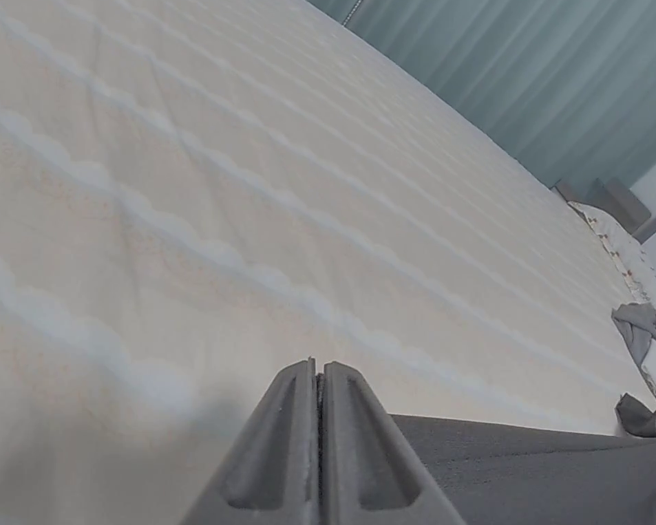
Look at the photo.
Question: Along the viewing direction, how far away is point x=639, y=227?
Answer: 148.3 cm

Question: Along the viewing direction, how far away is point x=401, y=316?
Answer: 25.3 cm

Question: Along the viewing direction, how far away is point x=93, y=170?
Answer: 16.8 cm

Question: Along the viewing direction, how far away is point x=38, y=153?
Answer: 15.1 cm

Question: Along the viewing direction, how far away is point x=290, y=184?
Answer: 27.0 cm

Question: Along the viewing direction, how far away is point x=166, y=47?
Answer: 28.6 cm

